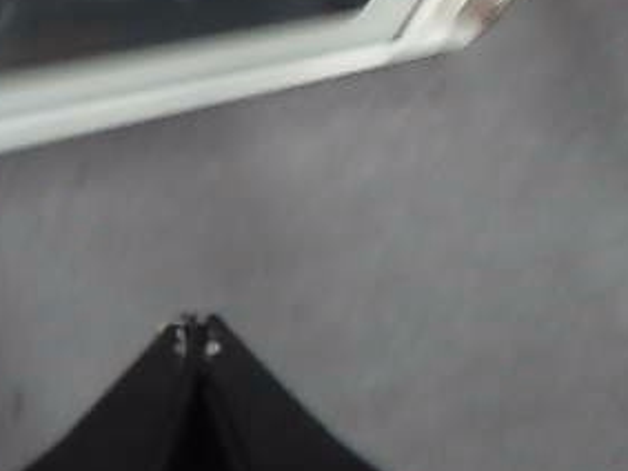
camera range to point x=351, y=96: 55.4 centimeters.
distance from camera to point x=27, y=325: 43.0 centimeters.
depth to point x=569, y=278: 53.9 centimeters.
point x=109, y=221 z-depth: 46.8 centimeters.
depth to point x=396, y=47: 54.7 centimeters.
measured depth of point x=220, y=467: 10.3 centimeters.
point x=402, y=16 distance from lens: 51.8 centimeters.
